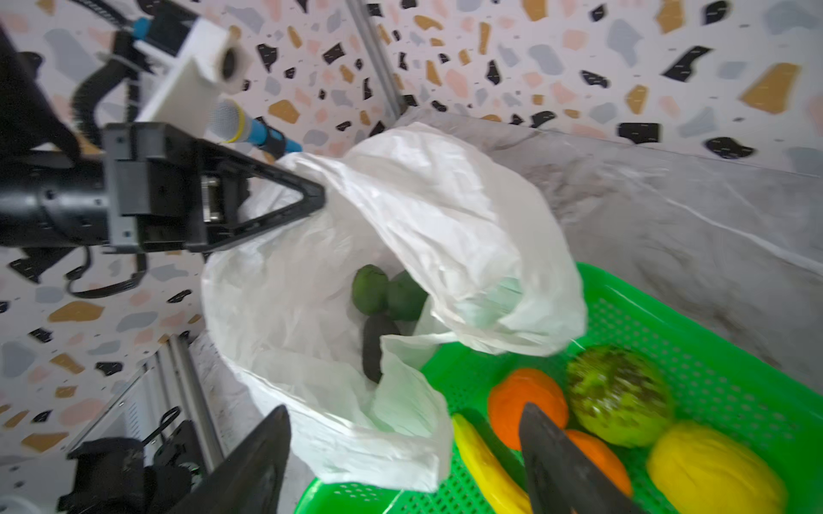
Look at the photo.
From the wrist camera's view, which side of the lemon faces toward the gripper: right or left?
left
Which vertical line of a 3x3 composition grid lies closer to the bumpy green fruit at (618, 396): left or right?
right
Drag the lemon horizontally toward the nearest side edge of the frame. Which of its sides is at the back, left or right?
left
